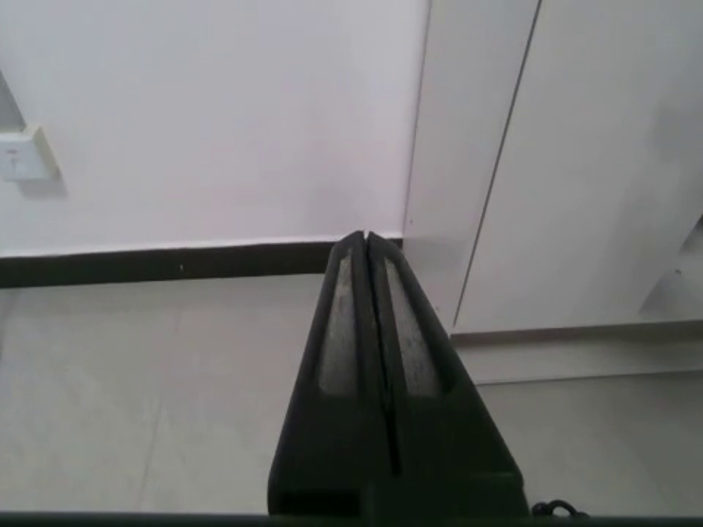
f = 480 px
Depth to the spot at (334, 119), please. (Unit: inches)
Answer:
22.6 in
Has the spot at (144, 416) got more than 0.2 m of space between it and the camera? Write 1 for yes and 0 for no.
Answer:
1
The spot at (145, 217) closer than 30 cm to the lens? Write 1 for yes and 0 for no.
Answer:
0
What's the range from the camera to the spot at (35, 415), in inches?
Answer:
21.7 in
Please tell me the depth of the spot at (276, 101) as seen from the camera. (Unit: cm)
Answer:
55.0 cm
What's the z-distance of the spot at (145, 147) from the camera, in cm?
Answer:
56.3 cm
